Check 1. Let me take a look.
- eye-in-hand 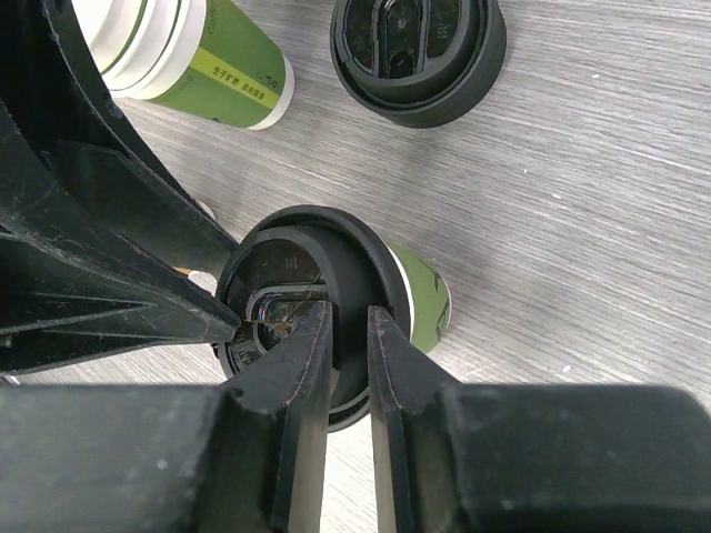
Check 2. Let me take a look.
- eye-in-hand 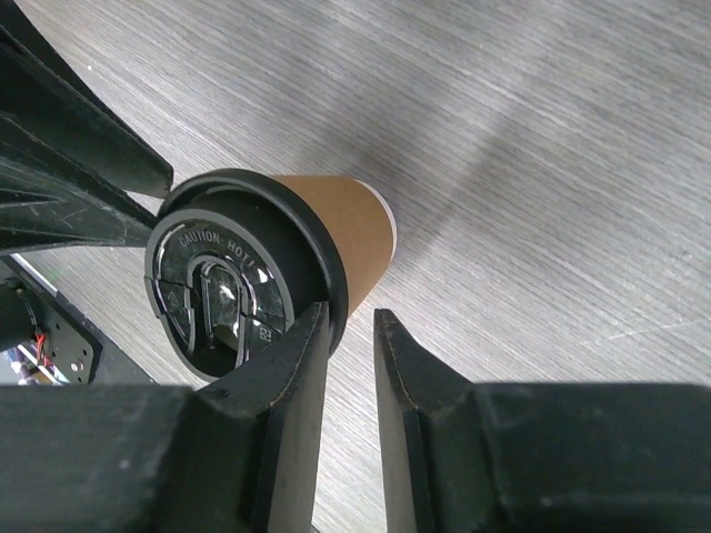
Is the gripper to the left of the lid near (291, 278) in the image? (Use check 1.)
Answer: no
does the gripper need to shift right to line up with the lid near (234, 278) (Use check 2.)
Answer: no
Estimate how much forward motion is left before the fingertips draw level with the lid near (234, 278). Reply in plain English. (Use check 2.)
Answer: Around 12 millimetres forward.
